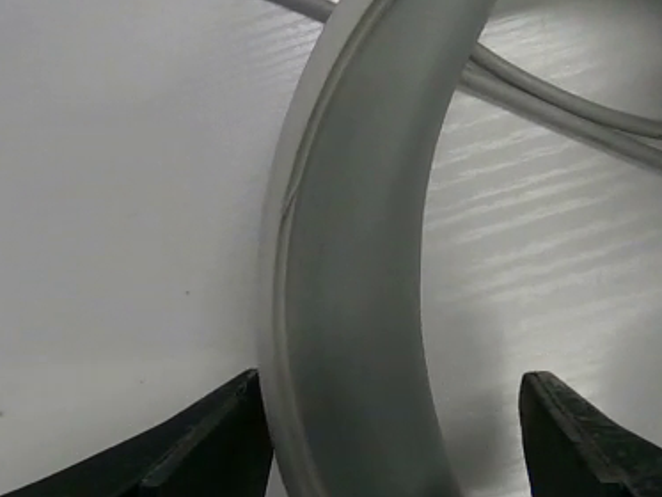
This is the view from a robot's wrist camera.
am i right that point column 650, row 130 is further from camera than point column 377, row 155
Yes.
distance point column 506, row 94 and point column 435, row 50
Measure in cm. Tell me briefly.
~4.2cm
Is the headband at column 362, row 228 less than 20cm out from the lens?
Yes.
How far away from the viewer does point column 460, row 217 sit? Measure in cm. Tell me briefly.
Approximately 15.8cm.
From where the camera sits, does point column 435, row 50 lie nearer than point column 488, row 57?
Yes.
